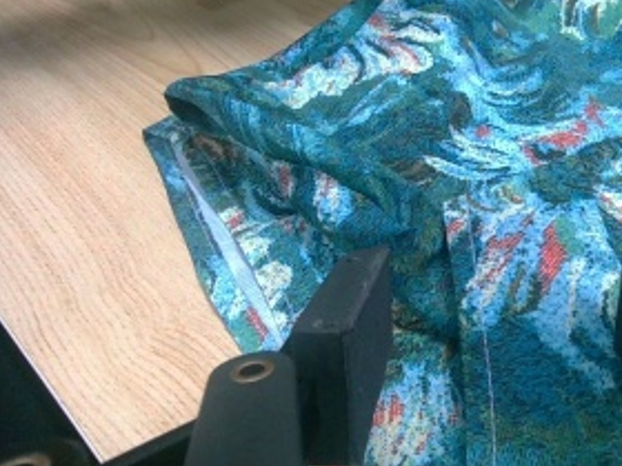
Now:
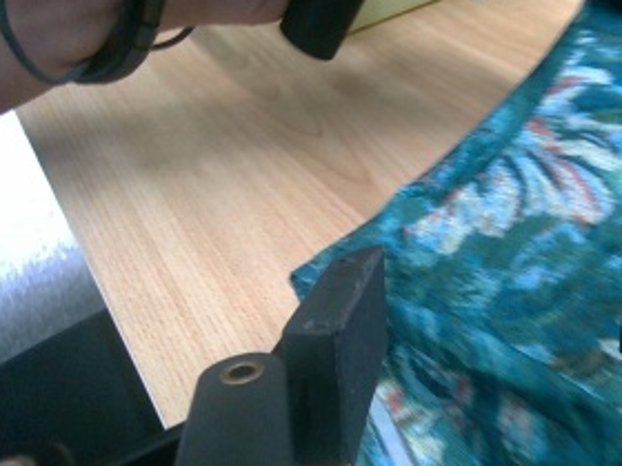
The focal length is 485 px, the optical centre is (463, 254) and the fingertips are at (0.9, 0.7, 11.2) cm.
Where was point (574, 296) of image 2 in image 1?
[398, 119]
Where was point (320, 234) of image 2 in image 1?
[148, 118]
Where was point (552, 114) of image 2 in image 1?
[387, 10]
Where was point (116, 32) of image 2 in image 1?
out of view
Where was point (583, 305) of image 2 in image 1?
[406, 126]
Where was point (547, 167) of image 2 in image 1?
[382, 48]
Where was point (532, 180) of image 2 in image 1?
[369, 58]
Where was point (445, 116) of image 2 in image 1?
[286, 16]
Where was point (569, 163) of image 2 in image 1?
[399, 42]
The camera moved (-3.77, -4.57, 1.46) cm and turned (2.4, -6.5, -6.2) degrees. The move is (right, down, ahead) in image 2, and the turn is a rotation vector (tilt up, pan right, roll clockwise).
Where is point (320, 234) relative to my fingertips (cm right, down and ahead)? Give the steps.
Same point in image 1: (148, 118)
Lens distortion: small
Without the rotation = (148, 118) rotated by (-2.4, 6.5, 6.2) degrees = (238, 119)
Disparity in y = 119 - 234 = -115 px
Pixels from centre = 119 - 254 = -135 px
Depth = (focal length * move down - pixels from centre * move ahead) / disparity = (485 * (-4.57) - (-135) * 1.46) / (-115) = (-2216.45 - (-197.1)) / (-115) = -2019.35 / (-115) = 17.6 cm
Right of the camera = (x - centre x) * depth / focal length = (320 - 463) * 17.6 / 485 = -5.2 cm
Down from the camera = (y - centre y) * depth / focal length = (234 - 254) * 17.6 / 485 = -0.7 cm
From the fingertips = (right, down, depth) - fingertips = (-5.2, -0.7, 17.6) - (0.9, 0.7, 11.2) = (-6.1, -1.4, 6.4) cm
Between the fingers? no
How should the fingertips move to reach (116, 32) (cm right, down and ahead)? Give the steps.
Same point in image 1: out of view, so can't triangulate
Depth by eye ~ 16.1 cm
Right of the camera ~ -11.7 cm
Down from the camera ~ -7.5 cm
From the fingertips = (right, down, depth) - fingertips = (-11.7, -7.5, 16.1) - (0.9, 0.7, 11.2) = (-12.6, -8.2, 4.9) cm
Between the fingers? no
